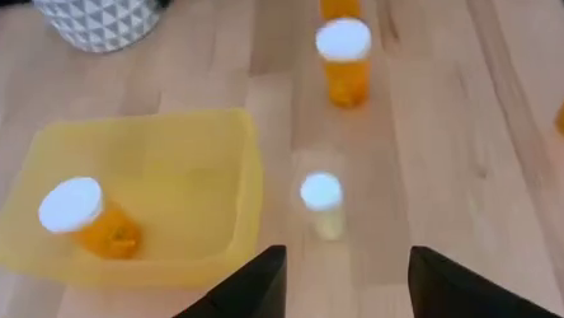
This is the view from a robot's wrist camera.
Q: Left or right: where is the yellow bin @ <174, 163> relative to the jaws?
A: Going by the photo, left.
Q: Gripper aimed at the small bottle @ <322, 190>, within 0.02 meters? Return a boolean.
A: False
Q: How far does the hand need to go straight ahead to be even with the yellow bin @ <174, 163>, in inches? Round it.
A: Around 10 inches forward.
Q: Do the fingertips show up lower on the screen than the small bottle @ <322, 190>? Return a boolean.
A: True.
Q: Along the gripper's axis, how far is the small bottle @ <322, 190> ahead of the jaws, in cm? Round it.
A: Approx. 17 centimeters.
